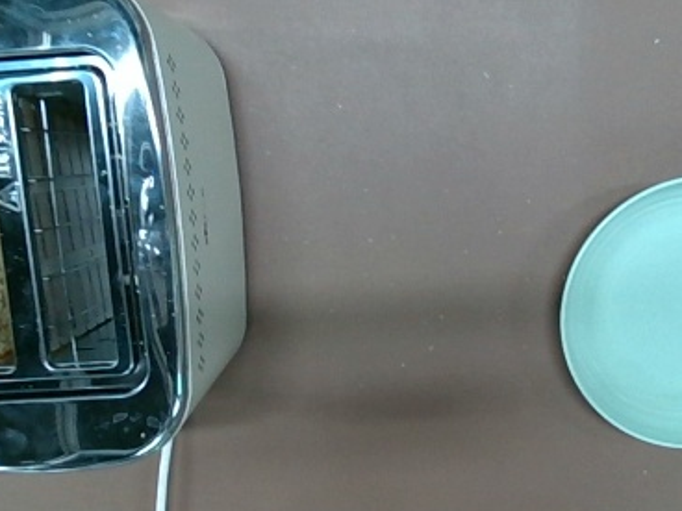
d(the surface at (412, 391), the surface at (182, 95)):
28.1 centimeters
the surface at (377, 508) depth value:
55.5 centimeters
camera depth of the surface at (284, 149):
51.9 centimeters
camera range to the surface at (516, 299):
52.5 centimeters
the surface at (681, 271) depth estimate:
51.1 centimeters
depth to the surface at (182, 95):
37.9 centimeters
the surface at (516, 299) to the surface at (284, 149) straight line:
20.1 centimeters
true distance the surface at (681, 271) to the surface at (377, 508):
29.0 centimeters
